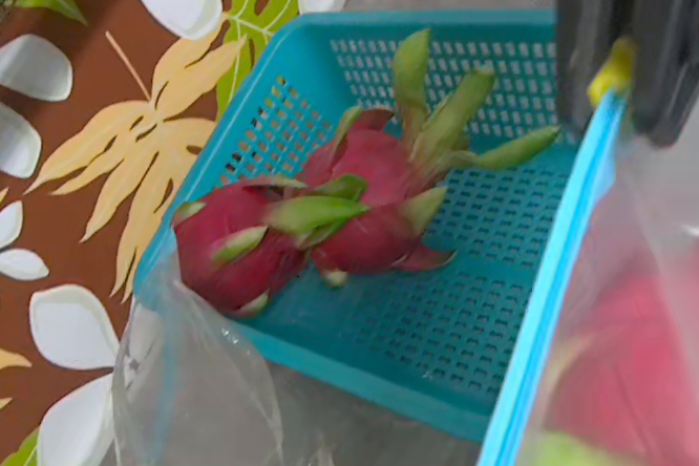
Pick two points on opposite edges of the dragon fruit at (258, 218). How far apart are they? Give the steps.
True span ~ 7.2 cm
Opposite edges: (228, 186), (303, 266)
Span in pixels = sqrt((303 - 228)**2 + (266 - 186)**2) = 110 px
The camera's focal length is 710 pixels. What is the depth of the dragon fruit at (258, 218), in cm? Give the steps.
Depth = focal length * true span / span in pixels = 710 * 7.2 / 110 = 46.5 cm
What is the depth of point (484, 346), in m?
0.491
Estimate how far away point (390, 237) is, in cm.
48.8
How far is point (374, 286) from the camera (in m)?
0.559
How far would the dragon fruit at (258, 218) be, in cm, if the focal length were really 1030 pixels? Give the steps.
Depth = focal length * true span / span in pixels = 1030 * 7.2 / 110 = 67.4 cm
